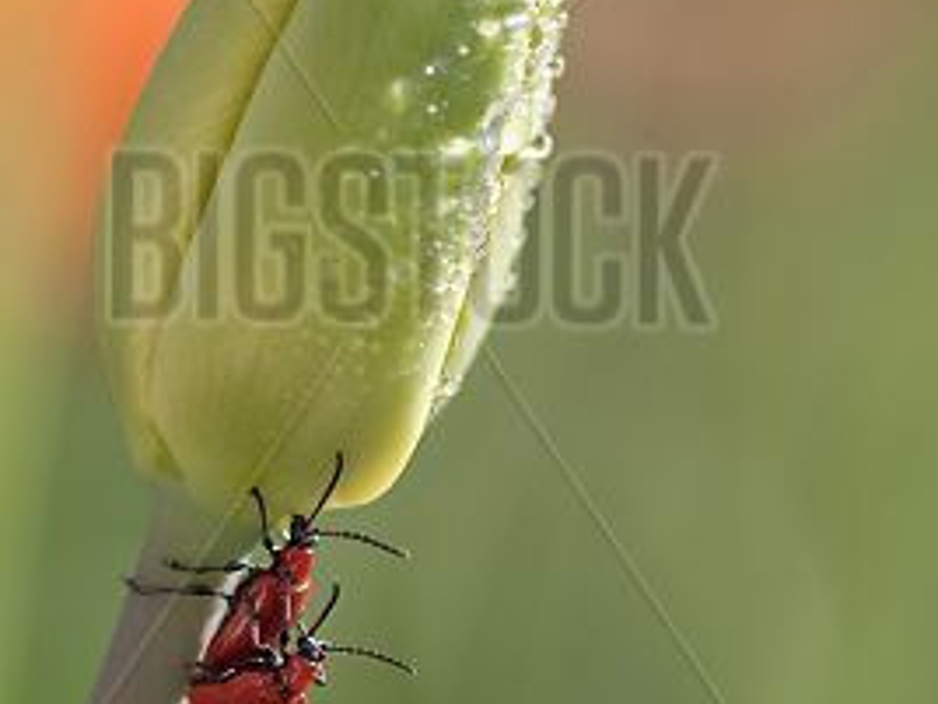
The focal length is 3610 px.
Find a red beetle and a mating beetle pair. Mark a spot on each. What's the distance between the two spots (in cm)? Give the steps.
Red beetle: pixel (267, 583), depth ≈ 16.9 cm
Mating beetle pair: pixel (271, 625), depth ≈ 16.8 cm
Gap across the image ≈ 0.2 cm
Depth gap = 16.9 − 16.8 = 0.1 cm
Straight-line distance = √(gap across the image² + depth gap²) = √(0.2² + 0.1²) = 0.2 cm
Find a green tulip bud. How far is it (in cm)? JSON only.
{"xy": [358, 103], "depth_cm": 13.3}
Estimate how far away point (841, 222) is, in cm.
21.2
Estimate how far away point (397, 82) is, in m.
0.133
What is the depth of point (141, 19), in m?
0.197
